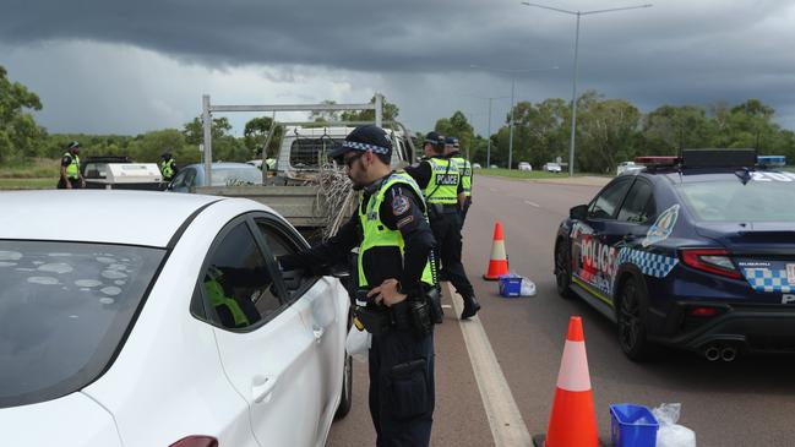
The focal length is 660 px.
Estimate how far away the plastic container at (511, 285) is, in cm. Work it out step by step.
Edge pixels: (510, 273), (510, 297)
Actual size ~ 28.9 cm
Size in pixels = 297 - 273 = 24 px
Distance = focal length * actual size / size in pixels = 660 * 28.9 / 24 = 794.8 cm
